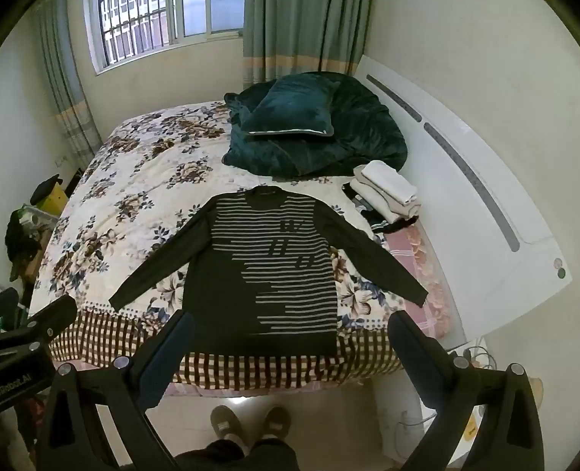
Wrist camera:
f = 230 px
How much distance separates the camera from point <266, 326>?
Point <266, 326> sits about 72.3 cm away.
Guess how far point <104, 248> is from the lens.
Somewhere near 82.2 cm.
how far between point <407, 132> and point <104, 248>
Straight line: 168.7 cm.
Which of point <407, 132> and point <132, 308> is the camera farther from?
Point <407, 132> is further.
